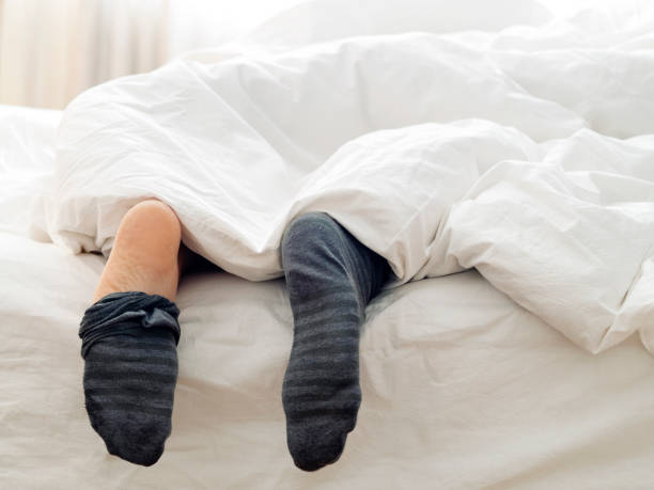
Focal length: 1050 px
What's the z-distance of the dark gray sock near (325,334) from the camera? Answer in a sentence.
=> From the viewpoint of this photo, the dark gray sock near (325,334) is 1.020 meters away.
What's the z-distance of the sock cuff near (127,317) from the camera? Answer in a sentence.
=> From the viewpoint of this photo, the sock cuff near (127,317) is 1.010 meters away.
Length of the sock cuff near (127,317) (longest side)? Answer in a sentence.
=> In real life, the sock cuff near (127,317) is about 0.097 meters long.
